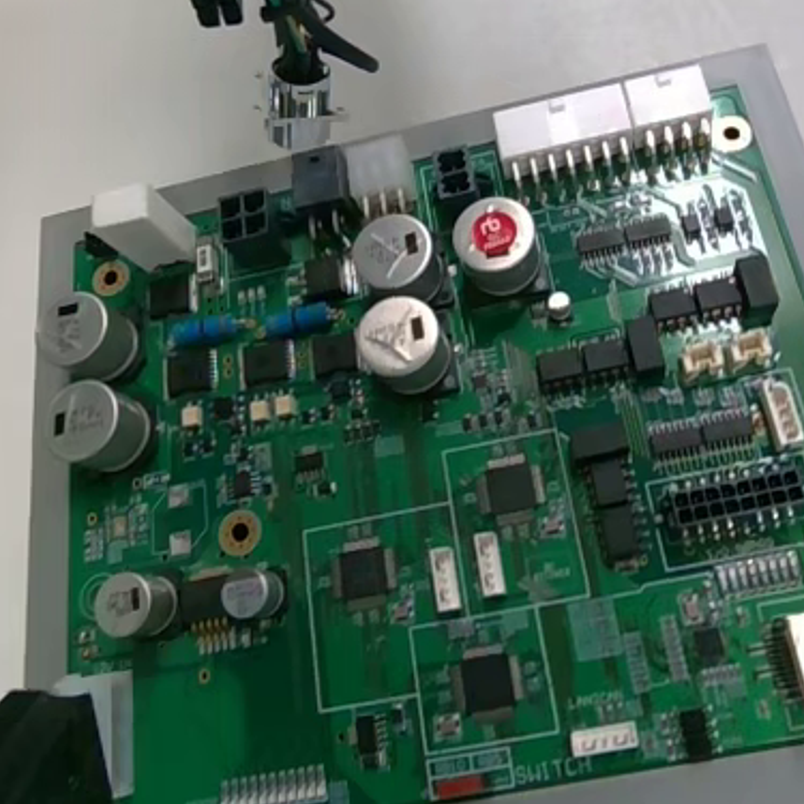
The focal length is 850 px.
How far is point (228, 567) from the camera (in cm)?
18.0
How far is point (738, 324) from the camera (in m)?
0.18
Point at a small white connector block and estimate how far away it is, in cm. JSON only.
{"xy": [138, 221], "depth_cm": 18.5}
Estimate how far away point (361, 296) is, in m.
0.20
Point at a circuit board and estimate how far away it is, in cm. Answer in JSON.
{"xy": [624, 498], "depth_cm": 16.7}
